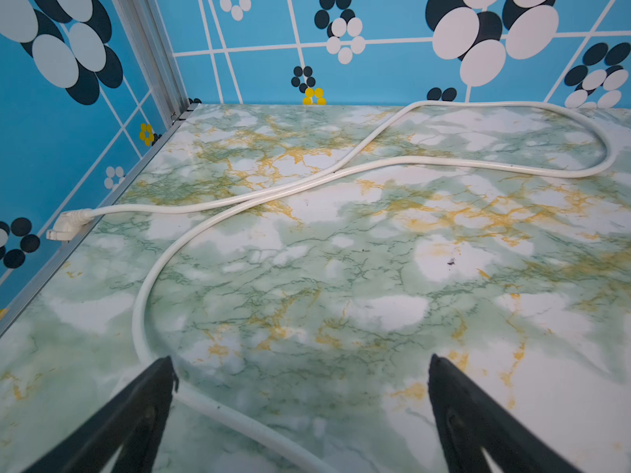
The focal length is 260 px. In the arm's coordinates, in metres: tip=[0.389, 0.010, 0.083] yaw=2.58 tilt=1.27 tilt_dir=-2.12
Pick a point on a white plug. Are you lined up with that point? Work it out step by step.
White plug: pixel (68, 223)
Spot straight below the gripper: (301, 422)
Gap right in the picture: about -0.243 m
Gap up in the picture: about 0.165 m
Picture right, in the arm's axes = (cos(yaw), sin(yaw)) = (cos(2.58), sin(2.58)) = (-0.846, 0.533)
Picture up, in the arm's axes = (-sin(yaw), cos(yaw)) = (-0.533, -0.846)
Move = gap right * picture right + gap up * picture up = -0.243 * (-0.846, 0.533) + 0.165 * (-0.533, -0.846) = (0.118, -0.269) m
New position = tip + move = (0.389, 0.010) + (0.118, -0.269) = (0.507, -0.259) m
Length of the move = sqrt(0.118^2 + (-0.269)^2) = 0.294 m
Lined up (within 0.02 m)? 0.294 >= 0.02, so no
